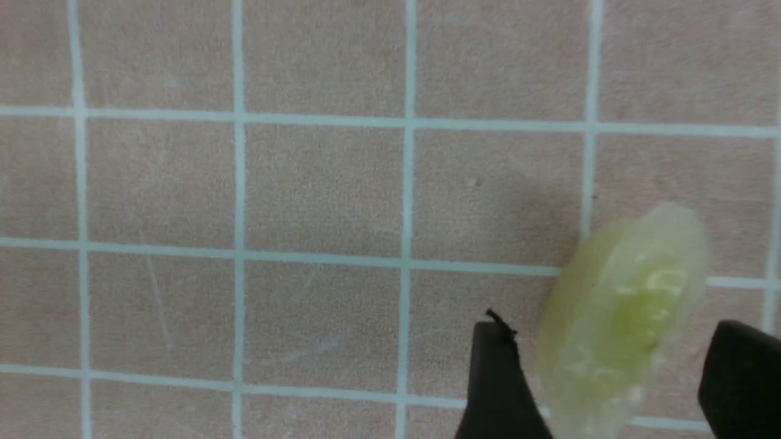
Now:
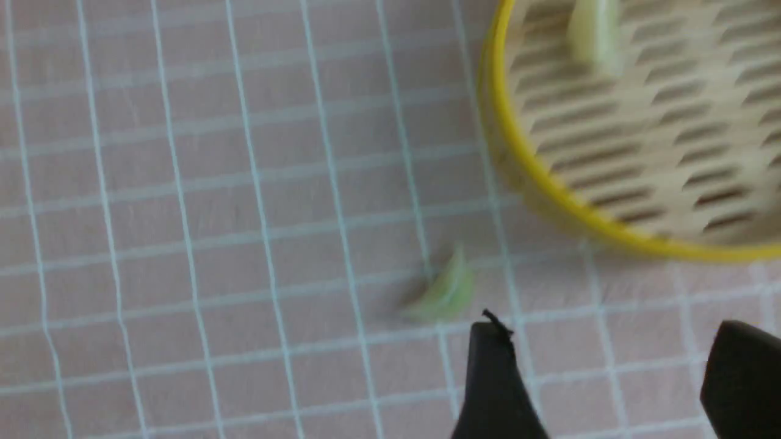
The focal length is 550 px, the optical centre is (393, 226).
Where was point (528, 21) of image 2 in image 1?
out of view
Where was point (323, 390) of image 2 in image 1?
out of view
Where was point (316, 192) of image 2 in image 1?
out of view
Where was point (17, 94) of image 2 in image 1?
out of view
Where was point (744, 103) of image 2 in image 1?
out of view
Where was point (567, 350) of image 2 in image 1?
out of view
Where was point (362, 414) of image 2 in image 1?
out of view
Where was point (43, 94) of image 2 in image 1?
out of view
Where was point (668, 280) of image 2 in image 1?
out of view
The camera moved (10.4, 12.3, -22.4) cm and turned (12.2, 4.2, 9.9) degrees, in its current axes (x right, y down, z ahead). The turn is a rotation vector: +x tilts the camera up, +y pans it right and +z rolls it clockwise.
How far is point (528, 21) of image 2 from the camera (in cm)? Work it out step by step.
In image 1: out of view, so can't triangulate
Depth by eye: about 34.7 cm
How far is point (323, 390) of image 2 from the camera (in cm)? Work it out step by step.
In image 1: out of view, so can't triangulate
Depth by eye: about 35.2 cm
